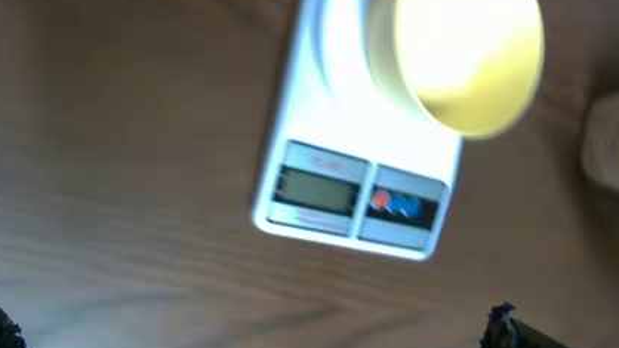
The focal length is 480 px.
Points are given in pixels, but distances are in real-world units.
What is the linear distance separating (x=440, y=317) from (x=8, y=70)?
0.364 meters

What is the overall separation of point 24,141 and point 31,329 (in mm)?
108

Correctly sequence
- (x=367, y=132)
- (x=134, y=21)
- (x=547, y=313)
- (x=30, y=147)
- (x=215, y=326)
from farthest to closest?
(x=547, y=313)
(x=367, y=132)
(x=215, y=326)
(x=134, y=21)
(x=30, y=147)

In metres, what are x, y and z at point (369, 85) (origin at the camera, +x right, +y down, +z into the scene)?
(0.038, -0.058, 0.321)

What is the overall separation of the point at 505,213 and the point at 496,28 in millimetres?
178

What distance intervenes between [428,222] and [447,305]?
8.7 cm

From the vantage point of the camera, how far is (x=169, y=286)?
298 millimetres

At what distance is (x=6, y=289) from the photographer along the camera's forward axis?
251 mm

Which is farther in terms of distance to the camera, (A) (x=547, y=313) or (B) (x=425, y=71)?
(A) (x=547, y=313)

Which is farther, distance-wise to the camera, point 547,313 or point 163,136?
point 547,313

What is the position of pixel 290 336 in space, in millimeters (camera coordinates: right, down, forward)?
(-14, 116, 343)

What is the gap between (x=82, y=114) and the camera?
0.267 meters

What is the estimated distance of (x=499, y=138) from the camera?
0.436m

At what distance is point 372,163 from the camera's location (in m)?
0.343

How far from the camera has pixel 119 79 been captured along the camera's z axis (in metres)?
0.277

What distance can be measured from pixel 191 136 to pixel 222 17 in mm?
81

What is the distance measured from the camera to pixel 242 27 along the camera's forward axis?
31.4 centimetres

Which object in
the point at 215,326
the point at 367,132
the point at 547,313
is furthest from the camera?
the point at 547,313

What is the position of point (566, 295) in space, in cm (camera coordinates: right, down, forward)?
(24.5, 11.7, 49.1)

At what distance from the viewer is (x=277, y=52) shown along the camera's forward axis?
1.076ft

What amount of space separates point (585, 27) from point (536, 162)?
14.4 centimetres

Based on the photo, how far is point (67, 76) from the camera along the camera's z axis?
0.262 m

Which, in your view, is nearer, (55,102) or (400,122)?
(55,102)
